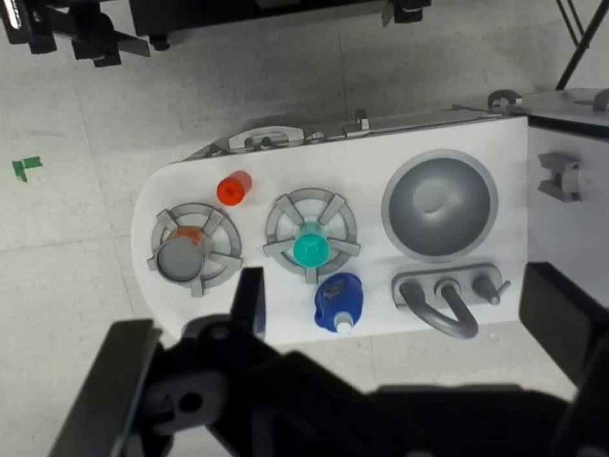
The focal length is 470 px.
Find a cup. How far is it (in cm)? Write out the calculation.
Pixel: (311, 249)
Endpoints: (311, 221), (311, 268)
Size in pixels = 268 - 221 = 47 px
Real size ~ 6.6 cm
Depth = focal length * real size / size in pixels = 470 * 6.6 / 47 = 66.0 cm
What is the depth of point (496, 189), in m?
0.668
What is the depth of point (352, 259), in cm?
70.3
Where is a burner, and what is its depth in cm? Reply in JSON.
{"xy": [334, 208], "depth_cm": 65.9}
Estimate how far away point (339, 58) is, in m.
1.074
